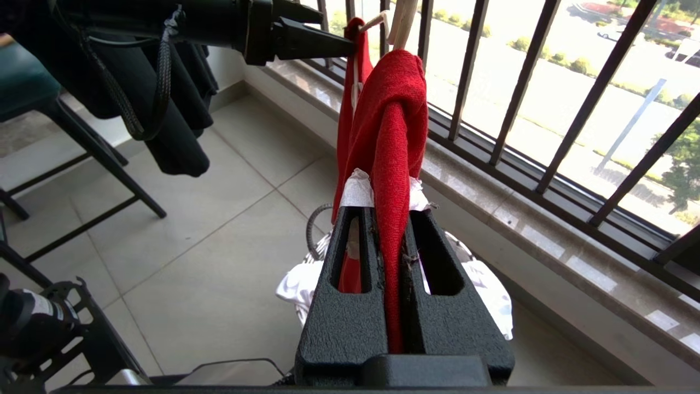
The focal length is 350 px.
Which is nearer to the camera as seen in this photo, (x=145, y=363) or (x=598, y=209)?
(x=598, y=209)

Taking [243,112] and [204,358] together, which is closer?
[204,358]

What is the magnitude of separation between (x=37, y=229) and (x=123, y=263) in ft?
1.389

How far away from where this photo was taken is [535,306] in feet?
3.103

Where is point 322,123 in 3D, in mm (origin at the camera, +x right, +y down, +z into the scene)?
(-113, -269, 1308)

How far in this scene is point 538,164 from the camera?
85.5cm

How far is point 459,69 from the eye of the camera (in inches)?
34.25

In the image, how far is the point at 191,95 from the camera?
0.648 metres

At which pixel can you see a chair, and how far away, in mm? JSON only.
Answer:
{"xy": [33, 93], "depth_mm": 818}

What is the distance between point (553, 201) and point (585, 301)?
0.234 metres

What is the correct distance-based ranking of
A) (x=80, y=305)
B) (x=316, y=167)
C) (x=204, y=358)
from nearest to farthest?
(x=80, y=305), (x=204, y=358), (x=316, y=167)

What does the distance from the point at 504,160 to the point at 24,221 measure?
5.528ft

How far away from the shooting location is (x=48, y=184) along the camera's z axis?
4.683ft

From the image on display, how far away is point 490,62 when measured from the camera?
2.576 feet

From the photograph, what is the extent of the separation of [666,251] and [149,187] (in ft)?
5.191

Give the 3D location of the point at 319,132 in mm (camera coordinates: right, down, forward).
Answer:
(-132, -250, 1382)

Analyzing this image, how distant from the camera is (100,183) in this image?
4.644 ft

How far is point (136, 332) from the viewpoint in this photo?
1034 millimetres
